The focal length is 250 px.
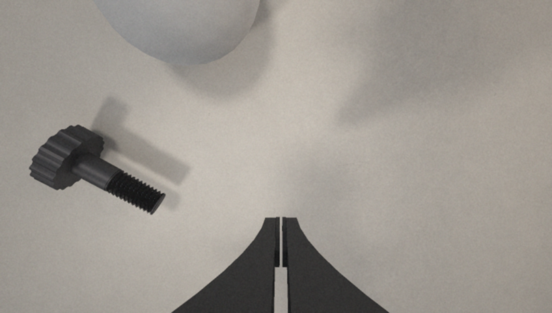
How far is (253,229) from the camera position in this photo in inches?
7.42

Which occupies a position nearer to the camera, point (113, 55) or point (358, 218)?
point (113, 55)

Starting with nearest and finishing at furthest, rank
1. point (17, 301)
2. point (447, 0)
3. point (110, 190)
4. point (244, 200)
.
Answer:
1. point (447, 0)
2. point (110, 190)
3. point (244, 200)
4. point (17, 301)

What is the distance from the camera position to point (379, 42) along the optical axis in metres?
0.14

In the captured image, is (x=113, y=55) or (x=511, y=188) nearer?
(x=113, y=55)

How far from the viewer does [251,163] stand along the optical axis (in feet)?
0.55

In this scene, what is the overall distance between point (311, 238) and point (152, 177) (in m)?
0.12

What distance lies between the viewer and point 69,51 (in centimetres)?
14.6

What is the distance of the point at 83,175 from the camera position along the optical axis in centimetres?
14.6

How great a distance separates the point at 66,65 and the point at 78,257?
6.03 inches

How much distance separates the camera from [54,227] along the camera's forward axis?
0.20 metres

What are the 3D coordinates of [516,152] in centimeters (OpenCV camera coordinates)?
(15.3, -0.3, 15.8)

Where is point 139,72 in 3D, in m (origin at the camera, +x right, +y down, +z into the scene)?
(-0.081, -0.050, 0.149)

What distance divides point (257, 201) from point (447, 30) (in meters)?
0.15

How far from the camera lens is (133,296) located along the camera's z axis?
0.22m

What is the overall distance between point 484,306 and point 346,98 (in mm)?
215

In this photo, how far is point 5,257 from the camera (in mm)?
209

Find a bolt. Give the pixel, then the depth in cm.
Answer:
(82,163), 14.5 cm
